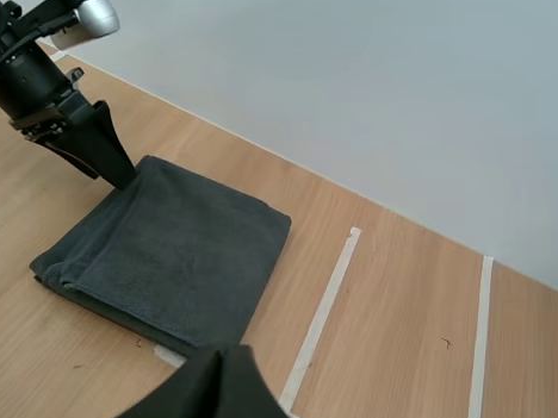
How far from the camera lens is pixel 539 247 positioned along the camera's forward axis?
53.1cm

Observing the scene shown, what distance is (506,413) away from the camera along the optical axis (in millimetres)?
419

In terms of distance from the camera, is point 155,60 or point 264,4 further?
point 155,60

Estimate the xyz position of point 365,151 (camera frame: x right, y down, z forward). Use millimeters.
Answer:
(100, -66, 542)

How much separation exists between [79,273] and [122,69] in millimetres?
323

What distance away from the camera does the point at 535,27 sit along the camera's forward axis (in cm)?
40.3

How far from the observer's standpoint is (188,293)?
0.412m

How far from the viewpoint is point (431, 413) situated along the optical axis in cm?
40.0

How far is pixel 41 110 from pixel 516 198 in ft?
1.539

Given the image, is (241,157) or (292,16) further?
(241,157)

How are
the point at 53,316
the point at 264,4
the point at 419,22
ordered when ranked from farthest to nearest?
the point at 264,4 > the point at 419,22 > the point at 53,316

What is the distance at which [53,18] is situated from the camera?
33.2 cm

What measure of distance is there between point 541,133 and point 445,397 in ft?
0.890

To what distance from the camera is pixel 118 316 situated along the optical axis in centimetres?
37.5

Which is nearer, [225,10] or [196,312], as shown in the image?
[196,312]

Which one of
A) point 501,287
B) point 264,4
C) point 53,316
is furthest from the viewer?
point 501,287

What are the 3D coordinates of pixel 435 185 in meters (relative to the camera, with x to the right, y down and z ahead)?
(0.180, -0.027, 0.533)

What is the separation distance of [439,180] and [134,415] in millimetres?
504

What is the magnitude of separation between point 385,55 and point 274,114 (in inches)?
5.92

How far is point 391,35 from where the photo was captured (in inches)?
17.83

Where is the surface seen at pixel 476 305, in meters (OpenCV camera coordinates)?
(0.219, 0.107, 0.504)

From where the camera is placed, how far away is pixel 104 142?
0.382 meters

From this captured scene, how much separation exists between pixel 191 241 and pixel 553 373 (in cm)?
39.9
